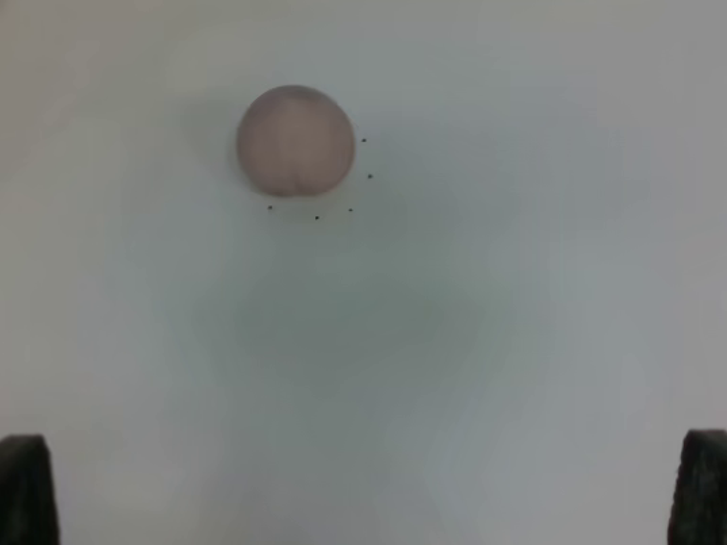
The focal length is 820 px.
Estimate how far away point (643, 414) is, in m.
0.397
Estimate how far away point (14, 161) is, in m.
0.514
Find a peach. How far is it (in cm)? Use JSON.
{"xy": [294, 138], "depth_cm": 44.8}
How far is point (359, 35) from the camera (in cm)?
58.6
